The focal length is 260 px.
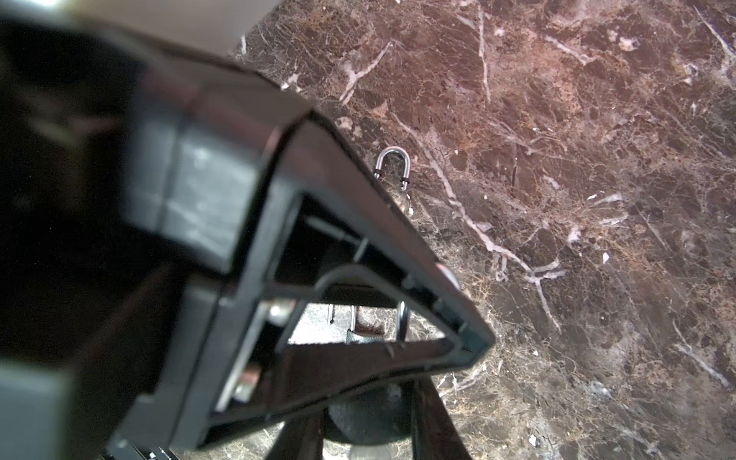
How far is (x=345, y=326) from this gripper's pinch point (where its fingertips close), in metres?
0.144

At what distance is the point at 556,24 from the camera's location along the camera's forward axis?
0.233 metres

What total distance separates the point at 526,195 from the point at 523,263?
5.6 centimetres

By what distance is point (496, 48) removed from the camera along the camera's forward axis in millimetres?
236

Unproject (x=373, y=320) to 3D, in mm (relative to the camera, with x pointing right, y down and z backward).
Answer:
(8, 70, -234)

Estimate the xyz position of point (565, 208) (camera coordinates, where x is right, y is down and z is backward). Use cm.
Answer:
(17.5, -2.5, -22.5)

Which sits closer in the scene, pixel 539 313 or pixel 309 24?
pixel 539 313

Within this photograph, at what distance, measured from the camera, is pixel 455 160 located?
9.24 inches

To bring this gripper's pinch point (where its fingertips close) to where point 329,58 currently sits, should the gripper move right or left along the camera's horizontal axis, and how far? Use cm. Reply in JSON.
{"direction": "left", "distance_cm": 3.4}

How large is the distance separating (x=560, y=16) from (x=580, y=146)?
0.113m

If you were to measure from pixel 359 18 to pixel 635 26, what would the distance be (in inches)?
9.66

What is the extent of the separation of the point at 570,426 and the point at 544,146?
22.5 cm

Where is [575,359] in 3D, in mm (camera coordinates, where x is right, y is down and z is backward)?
(178, 96, -218)

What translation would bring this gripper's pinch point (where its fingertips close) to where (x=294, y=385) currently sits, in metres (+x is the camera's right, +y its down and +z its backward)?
(-0.016, -0.017, 0.032)

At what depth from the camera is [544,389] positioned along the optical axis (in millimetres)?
219

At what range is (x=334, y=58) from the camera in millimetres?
249

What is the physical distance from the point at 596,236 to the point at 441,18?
0.761ft

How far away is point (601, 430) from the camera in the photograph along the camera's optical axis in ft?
0.702

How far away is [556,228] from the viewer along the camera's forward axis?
225mm

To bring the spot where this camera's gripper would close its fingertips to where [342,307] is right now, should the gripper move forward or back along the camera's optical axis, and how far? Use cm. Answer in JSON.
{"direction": "forward", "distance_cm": 14.2}

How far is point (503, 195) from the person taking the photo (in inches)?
9.05

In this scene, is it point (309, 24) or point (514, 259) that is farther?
point (309, 24)

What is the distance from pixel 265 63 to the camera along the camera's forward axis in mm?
254

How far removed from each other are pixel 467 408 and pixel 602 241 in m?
0.178
